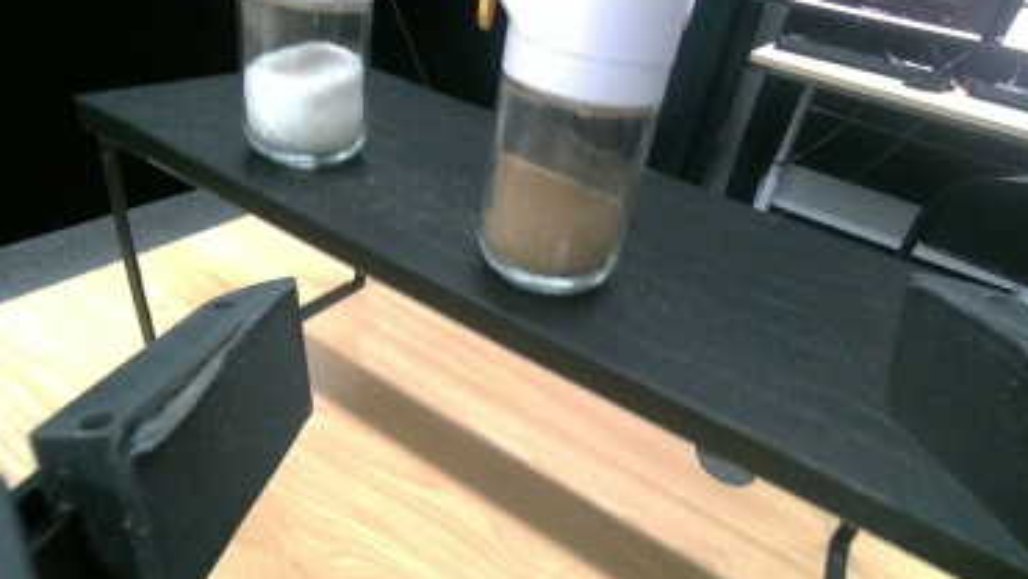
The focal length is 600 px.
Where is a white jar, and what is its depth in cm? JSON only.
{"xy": [303, 73], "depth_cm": 26.4}
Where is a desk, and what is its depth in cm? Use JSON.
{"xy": [954, 101], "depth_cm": 135.3}
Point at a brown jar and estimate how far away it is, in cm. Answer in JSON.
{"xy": [572, 181], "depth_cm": 19.8}
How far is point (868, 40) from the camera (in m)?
1.65
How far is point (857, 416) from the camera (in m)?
0.19
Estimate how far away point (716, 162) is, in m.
2.50
